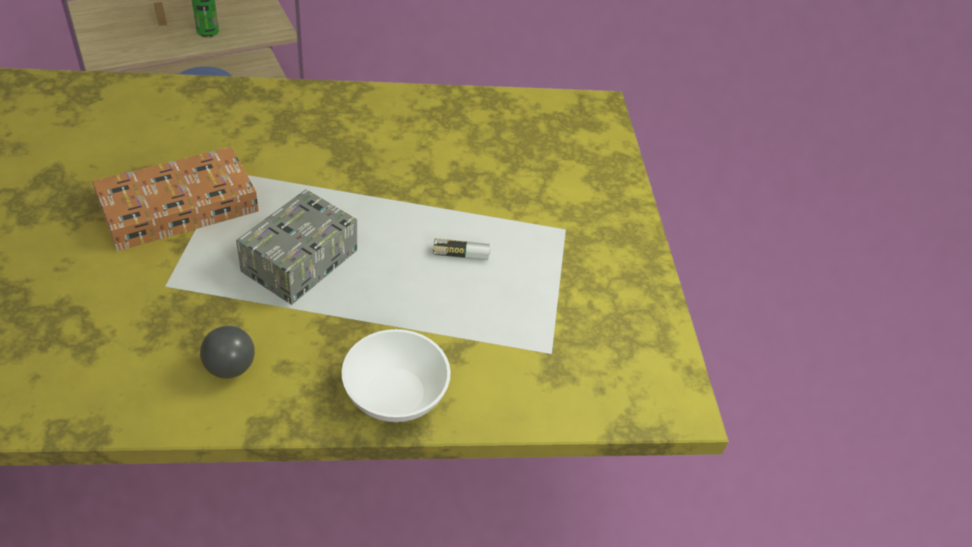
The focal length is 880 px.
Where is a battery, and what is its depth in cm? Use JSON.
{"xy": [461, 249], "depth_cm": 109.3}
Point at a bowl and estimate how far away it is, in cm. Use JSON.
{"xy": [396, 374], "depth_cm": 97.1}
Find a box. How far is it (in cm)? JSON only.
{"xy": [298, 245], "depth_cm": 101.7}
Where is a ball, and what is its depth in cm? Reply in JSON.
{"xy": [227, 352], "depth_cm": 91.2}
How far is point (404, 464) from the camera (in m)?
1.658
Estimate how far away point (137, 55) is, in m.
2.053
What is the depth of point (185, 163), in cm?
112.1
